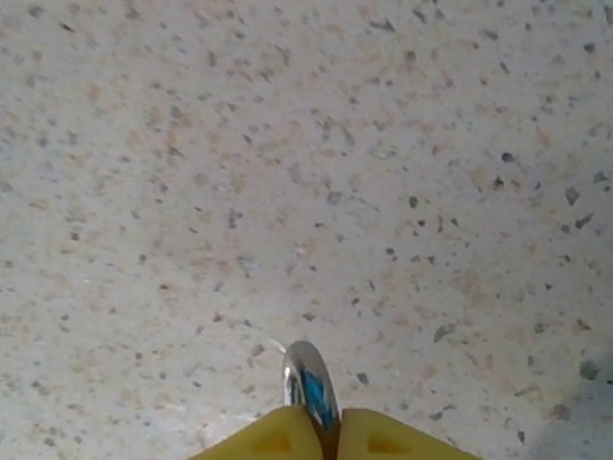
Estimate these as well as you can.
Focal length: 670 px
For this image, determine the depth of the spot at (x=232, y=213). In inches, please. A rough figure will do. 6 in
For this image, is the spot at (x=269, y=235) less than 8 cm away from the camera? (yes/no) no
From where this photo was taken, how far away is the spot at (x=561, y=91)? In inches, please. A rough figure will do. 5 in
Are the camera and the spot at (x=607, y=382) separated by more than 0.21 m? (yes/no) no
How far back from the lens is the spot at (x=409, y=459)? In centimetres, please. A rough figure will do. 8 cm
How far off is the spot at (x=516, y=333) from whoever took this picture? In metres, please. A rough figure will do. 0.13 m
